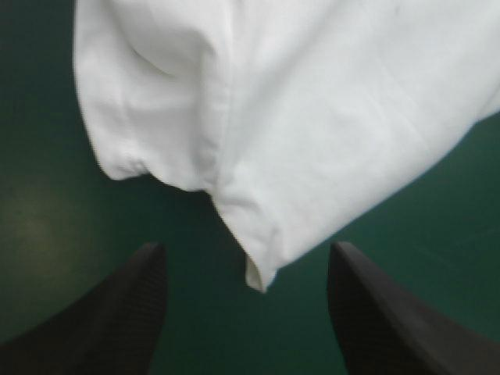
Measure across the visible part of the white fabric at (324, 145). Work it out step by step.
True span ≈ 21.4 cm
Endpoints: (93, 145), (453, 145)
Span in pixels = 453 - 93 = 360 px
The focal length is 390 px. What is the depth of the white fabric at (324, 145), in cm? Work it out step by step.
Distance from the camera = focal length * true span / span in pixels = 390 * 21.4 / 360 = 23.2 cm
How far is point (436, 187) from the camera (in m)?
0.248
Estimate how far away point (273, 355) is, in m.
0.245
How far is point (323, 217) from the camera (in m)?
0.232
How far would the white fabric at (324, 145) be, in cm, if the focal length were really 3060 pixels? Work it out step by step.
Distance from the camera = focal length * true span / span in pixels = 3060 * 21.4 / 360 = 181.9 cm
